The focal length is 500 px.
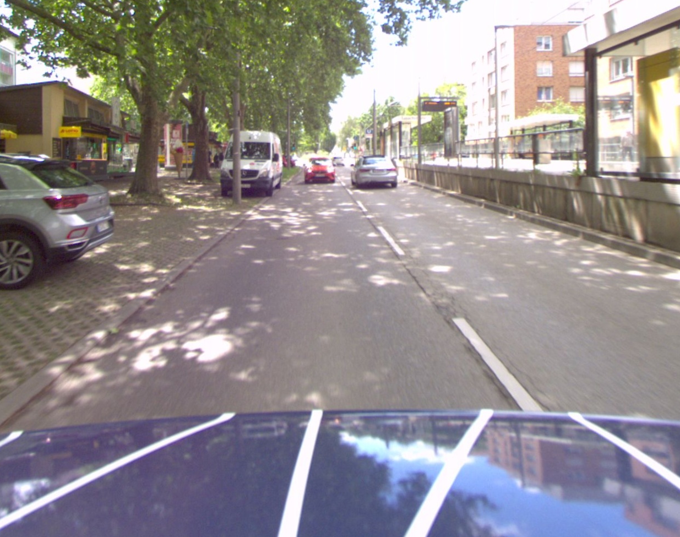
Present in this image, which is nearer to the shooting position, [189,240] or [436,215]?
[189,240]

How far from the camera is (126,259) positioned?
824cm

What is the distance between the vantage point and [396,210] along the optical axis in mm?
14517

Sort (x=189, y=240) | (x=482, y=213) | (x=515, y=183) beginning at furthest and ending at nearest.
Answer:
1. (x=482, y=213)
2. (x=515, y=183)
3. (x=189, y=240)

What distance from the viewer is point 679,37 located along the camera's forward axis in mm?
6490

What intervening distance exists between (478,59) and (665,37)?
208 feet

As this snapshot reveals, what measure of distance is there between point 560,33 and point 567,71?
4115 millimetres

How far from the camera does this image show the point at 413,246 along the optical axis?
30.1 feet

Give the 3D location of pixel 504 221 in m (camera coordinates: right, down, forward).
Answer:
(3.73, -1.13, 11.72)

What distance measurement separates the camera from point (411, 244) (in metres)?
9.31

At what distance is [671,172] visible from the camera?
7084 millimetres

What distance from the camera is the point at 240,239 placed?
33.6 ft

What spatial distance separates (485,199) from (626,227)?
6.66 metres

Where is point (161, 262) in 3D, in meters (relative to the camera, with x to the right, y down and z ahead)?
(-2.90, -0.12, 8.15)

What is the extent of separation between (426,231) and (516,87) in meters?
48.3

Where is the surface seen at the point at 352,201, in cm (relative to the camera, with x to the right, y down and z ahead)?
(40, -237, 1746)

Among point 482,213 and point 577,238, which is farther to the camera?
point 482,213

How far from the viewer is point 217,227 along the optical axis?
11.8 metres

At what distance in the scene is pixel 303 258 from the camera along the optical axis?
27.5ft

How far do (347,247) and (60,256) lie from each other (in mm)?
4859

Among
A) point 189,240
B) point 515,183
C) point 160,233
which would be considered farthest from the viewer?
point 515,183

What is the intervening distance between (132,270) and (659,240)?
7.54 meters

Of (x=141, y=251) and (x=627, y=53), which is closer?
(x=627, y=53)
